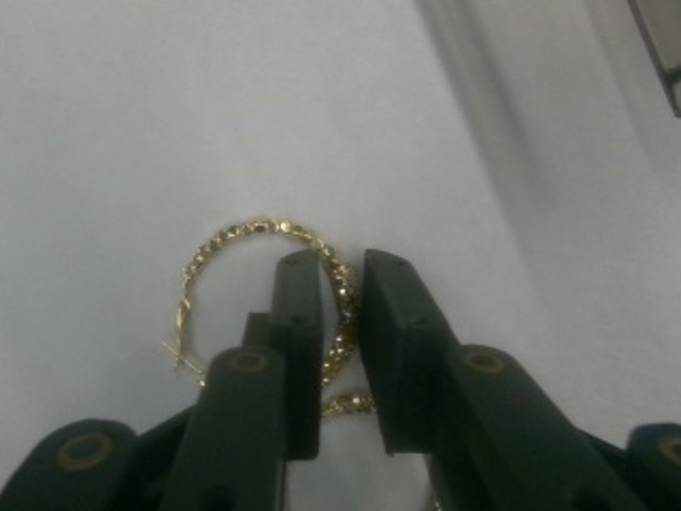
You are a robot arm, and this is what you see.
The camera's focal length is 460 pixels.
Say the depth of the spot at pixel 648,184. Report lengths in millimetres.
121 millimeters
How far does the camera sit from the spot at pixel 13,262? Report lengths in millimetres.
102 millimeters
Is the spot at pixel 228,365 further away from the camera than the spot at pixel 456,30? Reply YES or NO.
NO
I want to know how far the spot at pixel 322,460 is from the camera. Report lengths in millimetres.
111 millimeters
